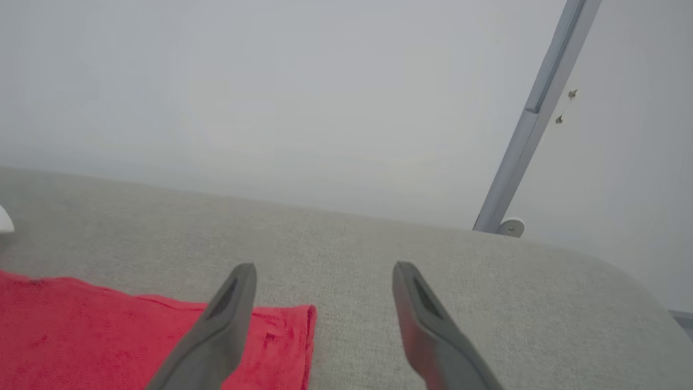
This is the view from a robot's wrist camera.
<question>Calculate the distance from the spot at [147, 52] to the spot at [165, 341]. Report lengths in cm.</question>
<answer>42.1</answer>
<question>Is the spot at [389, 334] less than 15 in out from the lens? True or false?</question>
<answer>true</answer>
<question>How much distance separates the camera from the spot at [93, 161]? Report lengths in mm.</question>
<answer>545</answer>
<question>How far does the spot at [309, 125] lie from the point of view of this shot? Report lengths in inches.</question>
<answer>20.3</answer>
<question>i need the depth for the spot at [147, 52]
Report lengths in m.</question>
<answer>0.463</answer>
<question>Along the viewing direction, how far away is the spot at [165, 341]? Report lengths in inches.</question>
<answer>8.5</answer>
